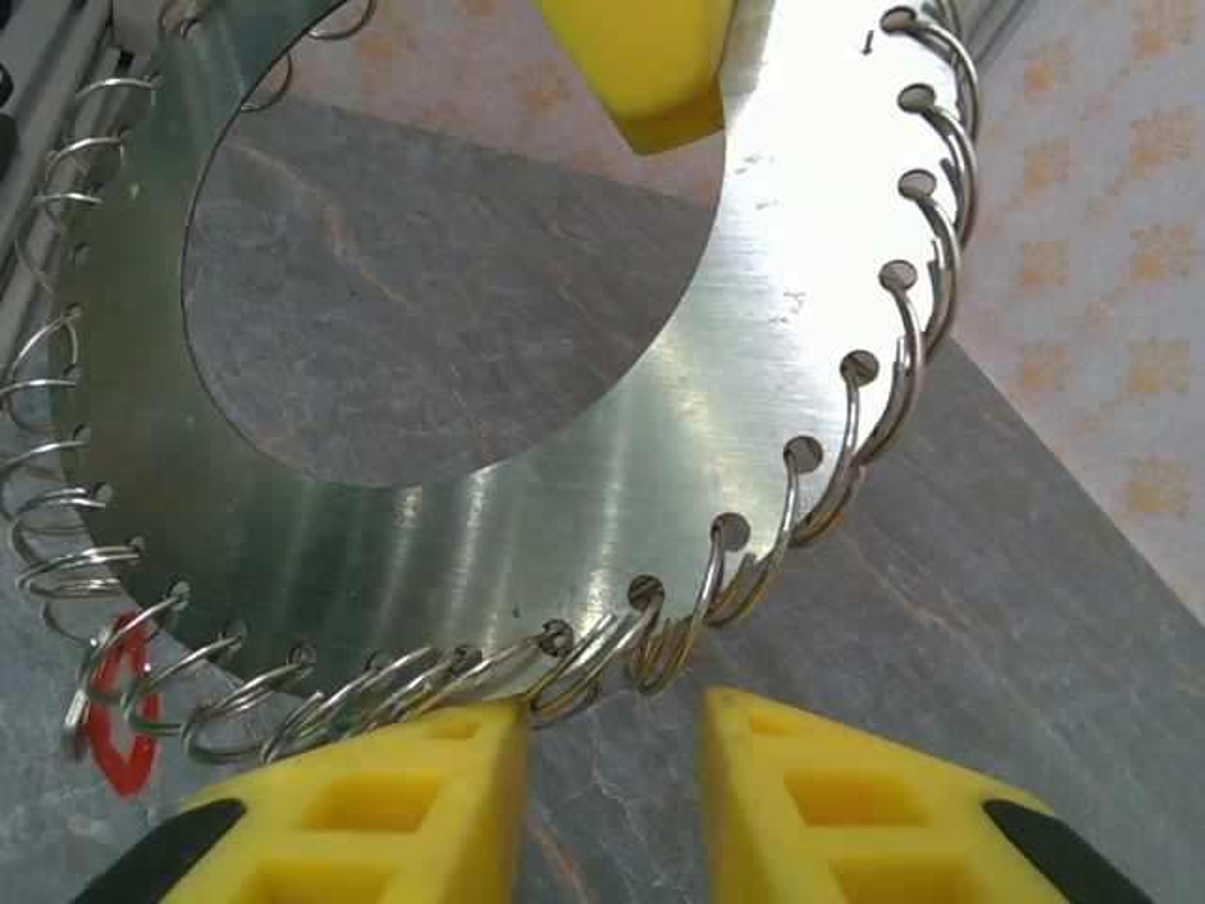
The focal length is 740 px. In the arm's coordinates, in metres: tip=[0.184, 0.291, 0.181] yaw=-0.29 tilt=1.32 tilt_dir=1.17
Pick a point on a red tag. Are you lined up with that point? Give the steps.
Red tag: at (127, 780)
Going straight down, the gripper lands at: (612, 722)
Gap right in the image ~ -0.080 m
Gap up in the image ~ 0.046 m (measured parallel to the ground, though from here the point appears below the landing spot)
Image right, in the arm's axes = (cos(yaw), sin(yaw)) = (cos(-0.29), sin(-0.29)) = (0.958, -0.286)
Image up, in the arm's axes = (-sin(yaw), cos(yaw)) = (0.286, 0.958)
Move = gap right * image right + gap up * image up = -0.080 * (0.958, -0.286) + 0.046 * (0.286, 0.958) = (-0.063, 0.067) m
New position = tip + move = (0.184, 0.291) + (-0.063, 0.067) = (0.121, 0.358) m
Distance to move = sqrt((-0.063)**2 + 0.067**2) = 0.092 m
Lined up (within 0.02 m)? 0.092 >= 0.02, so no
